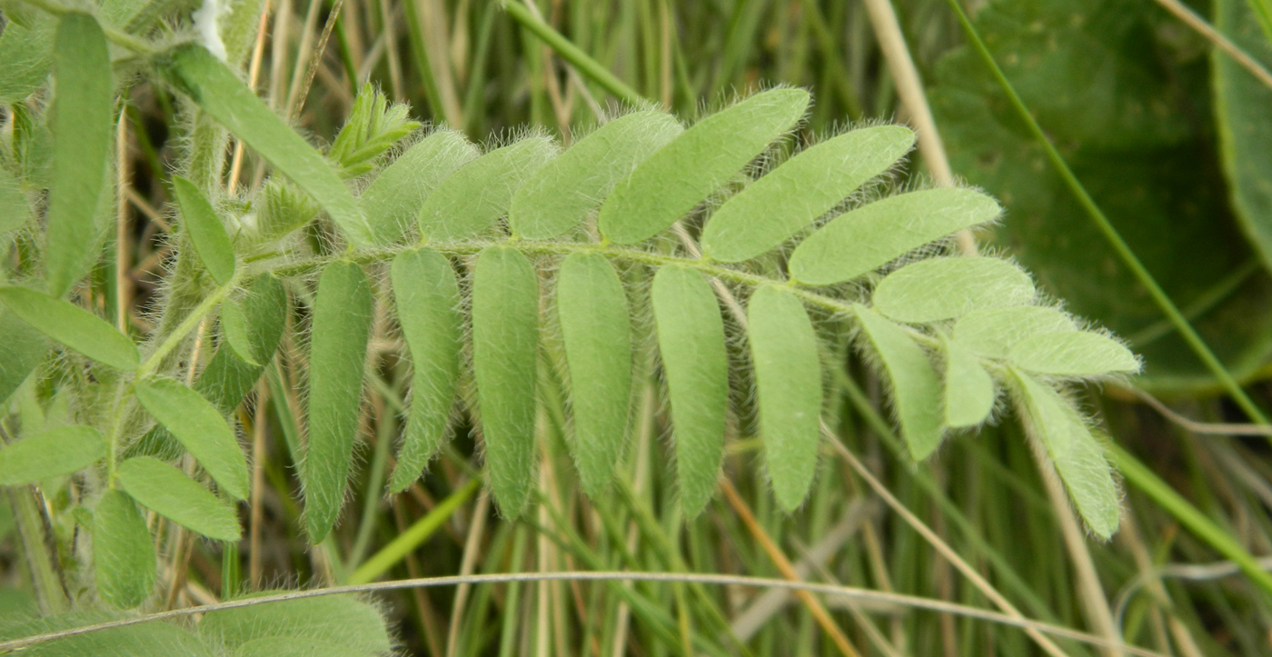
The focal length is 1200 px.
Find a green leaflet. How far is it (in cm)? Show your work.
Position in the image: (78, 148)
Edges: (60, 295), (85, 15)
Size in pixels = sqrt((85 - 60)**2 + (295 - 15)**2) = 281 px
Real size ~ 2.0 cm
Distance from the camera = focal length * real size / size in pixels = 1200 * 2.0 / 281 = 8.5 cm
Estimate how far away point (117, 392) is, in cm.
11.0
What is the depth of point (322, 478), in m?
0.107
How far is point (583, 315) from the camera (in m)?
0.110
